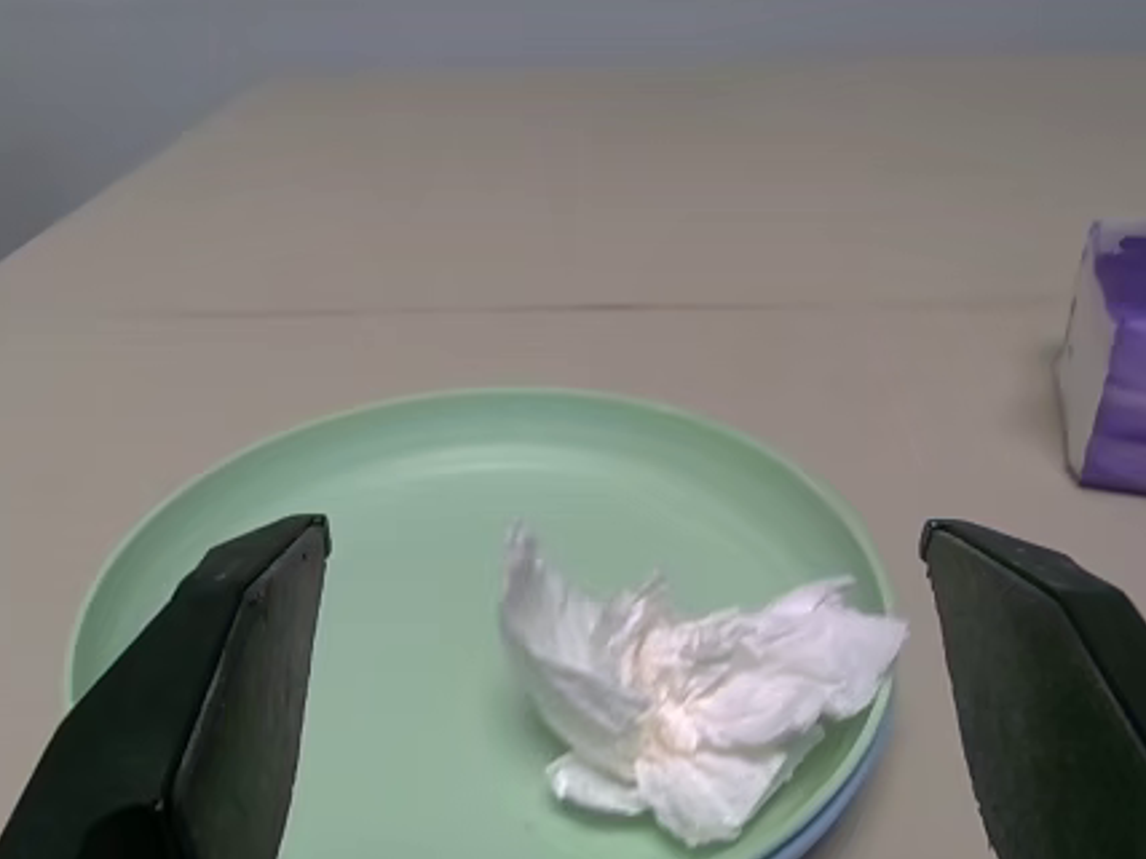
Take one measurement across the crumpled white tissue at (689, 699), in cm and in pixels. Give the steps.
Real size: about 6.4 cm
Edge pixels: (521, 675), (841, 722)
Size in pixels = sqrt((841 - 521)^2 + (722 - 675)^2) = 323 px
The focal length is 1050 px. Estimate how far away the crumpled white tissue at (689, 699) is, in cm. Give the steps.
Depth = focal length * real size / size in pixels = 1050 * 6.4 / 323 = 20.8 cm
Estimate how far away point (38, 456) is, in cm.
38.0
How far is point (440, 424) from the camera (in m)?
0.329
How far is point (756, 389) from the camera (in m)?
0.393
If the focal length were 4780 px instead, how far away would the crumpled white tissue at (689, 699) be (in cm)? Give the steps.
Depth = focal length * real size / size in pixels = 4780 * 6.4 / 323 = 94.7 cm
